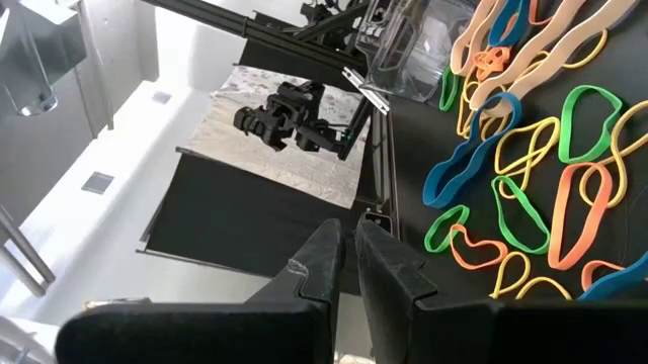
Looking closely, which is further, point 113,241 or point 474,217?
point 113,241

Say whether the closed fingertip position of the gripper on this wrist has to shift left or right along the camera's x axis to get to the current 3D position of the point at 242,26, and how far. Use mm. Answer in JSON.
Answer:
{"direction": "left", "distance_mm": 203}

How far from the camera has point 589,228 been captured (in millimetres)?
197

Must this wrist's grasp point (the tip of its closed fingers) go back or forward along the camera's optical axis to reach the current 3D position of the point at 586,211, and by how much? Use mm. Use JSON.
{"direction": "forward", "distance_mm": 96}

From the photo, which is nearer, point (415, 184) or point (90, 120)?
point (415, 184)

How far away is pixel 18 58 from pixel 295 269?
3.468 meters

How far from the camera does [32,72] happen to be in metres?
2.591

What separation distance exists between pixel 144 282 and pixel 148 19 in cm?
281.2

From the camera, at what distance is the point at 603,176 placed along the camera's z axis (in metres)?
0.197

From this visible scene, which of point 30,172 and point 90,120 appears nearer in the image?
point 30,172

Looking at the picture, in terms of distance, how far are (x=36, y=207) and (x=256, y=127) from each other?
3429 mm

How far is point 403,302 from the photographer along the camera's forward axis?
0.066 meters

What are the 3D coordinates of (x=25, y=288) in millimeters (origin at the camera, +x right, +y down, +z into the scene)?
(-2600, 958, 2851)

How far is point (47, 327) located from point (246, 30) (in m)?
3.229

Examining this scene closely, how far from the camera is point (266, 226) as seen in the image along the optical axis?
2.896 meters

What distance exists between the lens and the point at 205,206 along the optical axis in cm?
290.2

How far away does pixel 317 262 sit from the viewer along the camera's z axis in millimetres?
74

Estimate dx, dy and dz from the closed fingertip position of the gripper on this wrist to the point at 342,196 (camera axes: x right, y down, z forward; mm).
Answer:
(170, 136, 2879)

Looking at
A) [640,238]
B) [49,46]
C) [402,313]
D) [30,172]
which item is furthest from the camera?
[30,172]

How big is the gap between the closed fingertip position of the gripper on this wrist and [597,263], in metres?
0.169

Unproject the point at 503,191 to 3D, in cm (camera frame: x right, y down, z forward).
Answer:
(15.9, 1.1, 28.8)

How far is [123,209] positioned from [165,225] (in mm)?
850

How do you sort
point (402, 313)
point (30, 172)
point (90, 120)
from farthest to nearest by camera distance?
point (90, 120) > point (30, 172) > point (402, 313)

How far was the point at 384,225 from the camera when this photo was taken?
0.498 meters

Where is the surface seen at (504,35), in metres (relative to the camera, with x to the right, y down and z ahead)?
(0.197, -0.155, 0.352)

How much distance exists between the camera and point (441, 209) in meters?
0.390

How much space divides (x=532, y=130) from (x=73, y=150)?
4.170m
